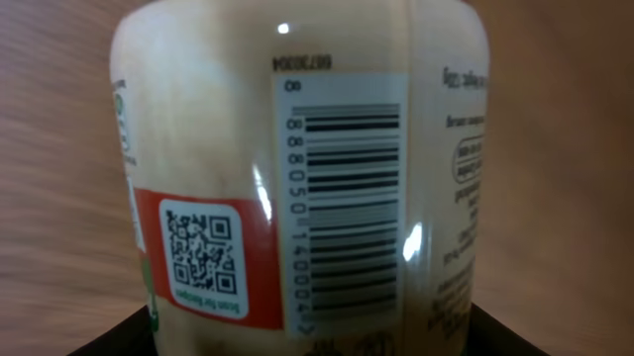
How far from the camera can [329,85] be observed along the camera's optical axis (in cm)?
4.7

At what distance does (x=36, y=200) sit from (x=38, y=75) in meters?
0.035

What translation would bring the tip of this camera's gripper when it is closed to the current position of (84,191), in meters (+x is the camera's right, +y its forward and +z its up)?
(-0.069, 0.001, 0.030)

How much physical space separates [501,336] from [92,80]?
4.69 inches

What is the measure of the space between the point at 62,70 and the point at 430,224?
4.03 inches

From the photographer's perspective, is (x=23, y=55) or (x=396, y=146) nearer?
(x=396, y=146)

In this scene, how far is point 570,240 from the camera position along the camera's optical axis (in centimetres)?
20.8

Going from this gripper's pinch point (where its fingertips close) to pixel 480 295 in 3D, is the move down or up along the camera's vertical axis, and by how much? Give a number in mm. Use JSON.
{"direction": "down", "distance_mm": 33}

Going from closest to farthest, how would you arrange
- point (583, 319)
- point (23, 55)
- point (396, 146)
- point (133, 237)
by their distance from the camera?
1. point (396, 146)
2. point (23, 55)
3. point (133, 237)
4. point (583, 319)

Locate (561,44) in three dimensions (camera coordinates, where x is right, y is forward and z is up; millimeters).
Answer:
(128, 164, 68)

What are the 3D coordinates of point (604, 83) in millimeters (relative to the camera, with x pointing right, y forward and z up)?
(170, 186, 55)

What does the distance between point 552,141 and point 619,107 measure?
0.062m

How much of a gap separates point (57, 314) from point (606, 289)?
0.339m

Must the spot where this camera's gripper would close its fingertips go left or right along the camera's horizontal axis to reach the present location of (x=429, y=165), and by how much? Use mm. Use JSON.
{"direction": "right", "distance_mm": 19}

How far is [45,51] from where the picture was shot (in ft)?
0.281

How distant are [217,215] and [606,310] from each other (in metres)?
0.334

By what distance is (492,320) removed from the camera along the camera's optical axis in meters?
0.068

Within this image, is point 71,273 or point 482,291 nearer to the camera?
point 71,273

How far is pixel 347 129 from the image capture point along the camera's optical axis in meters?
0.048

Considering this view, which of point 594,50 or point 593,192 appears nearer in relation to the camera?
point 594,50

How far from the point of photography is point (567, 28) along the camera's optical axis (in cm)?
16.3

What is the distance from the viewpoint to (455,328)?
0.064 meters

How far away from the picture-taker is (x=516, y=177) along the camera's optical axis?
0.173m

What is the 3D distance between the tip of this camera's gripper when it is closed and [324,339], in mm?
43

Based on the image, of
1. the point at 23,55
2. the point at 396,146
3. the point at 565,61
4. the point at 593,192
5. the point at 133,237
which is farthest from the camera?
the point at 593,192

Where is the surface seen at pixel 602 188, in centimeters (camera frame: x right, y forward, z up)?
(19.1, 21.0, -0.8)

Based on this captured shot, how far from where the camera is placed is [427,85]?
5.1 centimetres
